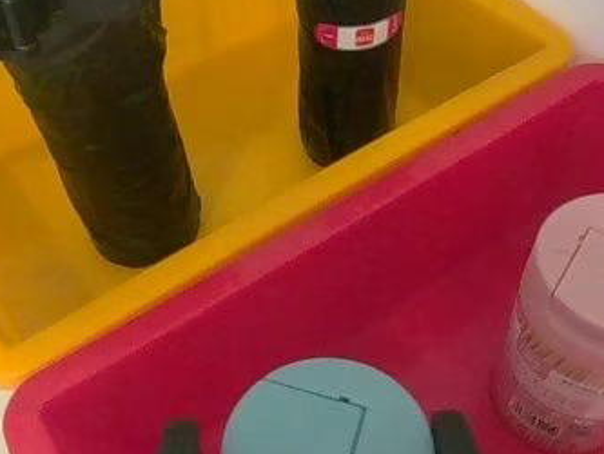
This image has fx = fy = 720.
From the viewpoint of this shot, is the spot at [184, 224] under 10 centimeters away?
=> no
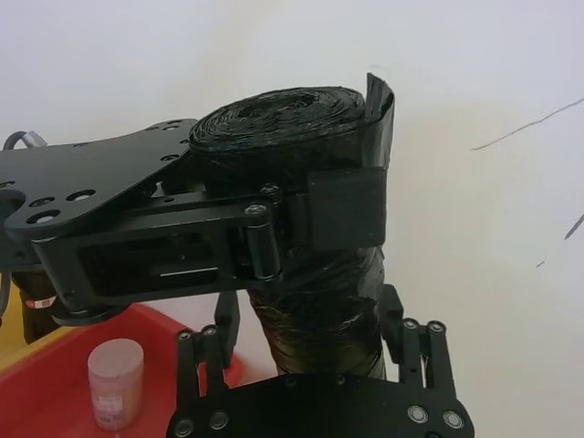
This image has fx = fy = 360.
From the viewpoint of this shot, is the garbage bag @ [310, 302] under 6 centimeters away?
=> no
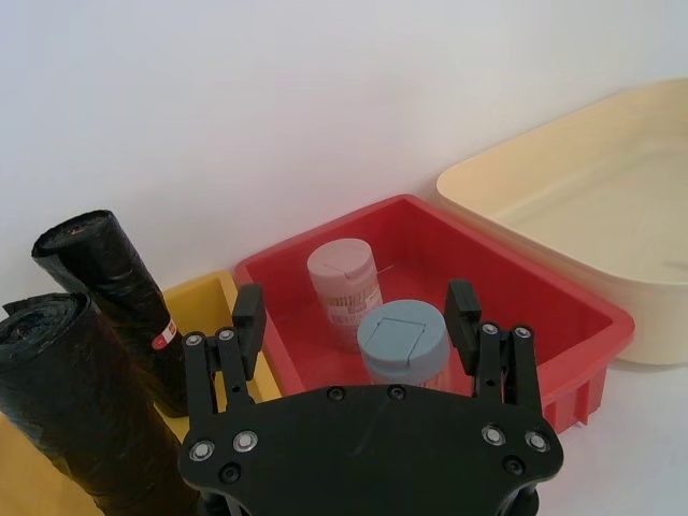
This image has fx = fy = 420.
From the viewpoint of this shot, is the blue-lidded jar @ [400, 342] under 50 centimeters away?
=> yes
